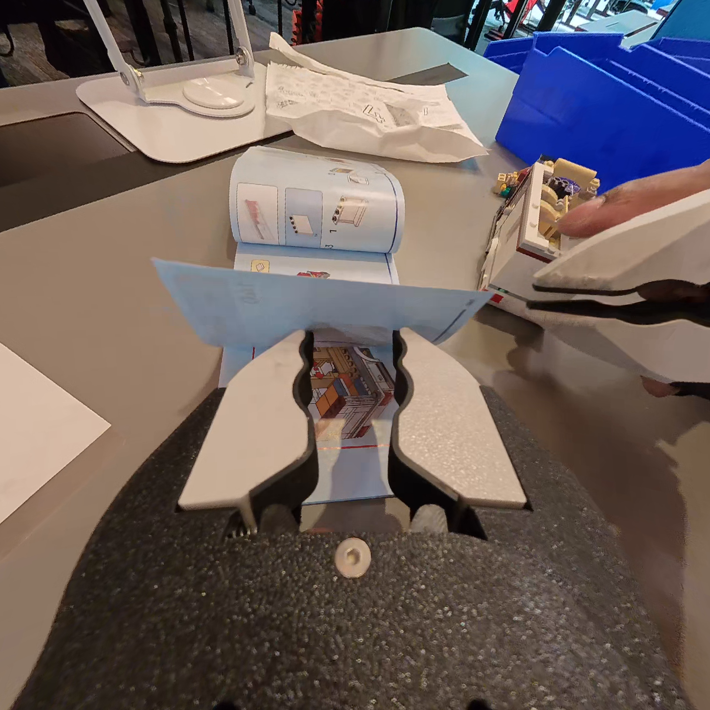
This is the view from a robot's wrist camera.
Estimate, in the real 3D scene, the distance from the open instruction booklet @ (315,215) to the grey table @ (115,269).
Answer:
6 inches
Estimate, in the real 3D scene, the distance from the point at (474,105) to the point at (624,663).
Answer:
24 inches
Estimate, in the real 3D scene, the distance from the white sheet @ (34,426) to the point at (570,522).
Answer:
9 inches
Estimate, in the real 3D scene, the distance from the point at (362,40) to the point at (146,276).
Answer:
24 inches
Estimate, in the real 3D scene, the distance from the point at (247,5) to the point at (472,252).
Answer:
172 inches
In terms of distance to the camera, which is greater: the open instruction booklet @ (315,215) or the white sheet @ (34,426)?
Answer:
the open instruction booklet
Order the point at (474,105) and the point at (472,252) by distance to the camera: which is closest?
Answer:
the point at (472,252)
